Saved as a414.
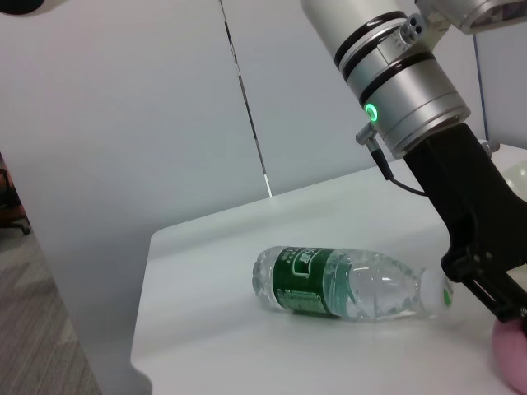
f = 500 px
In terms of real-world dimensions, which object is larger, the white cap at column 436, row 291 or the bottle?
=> bottle
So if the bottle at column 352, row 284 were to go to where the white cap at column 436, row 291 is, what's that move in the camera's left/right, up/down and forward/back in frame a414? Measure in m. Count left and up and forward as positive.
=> (-0.060, 0.000, -0.030)
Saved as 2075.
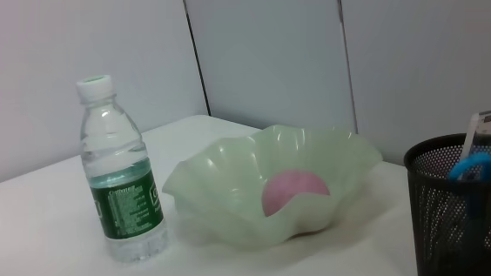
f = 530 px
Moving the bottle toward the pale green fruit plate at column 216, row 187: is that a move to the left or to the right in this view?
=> right
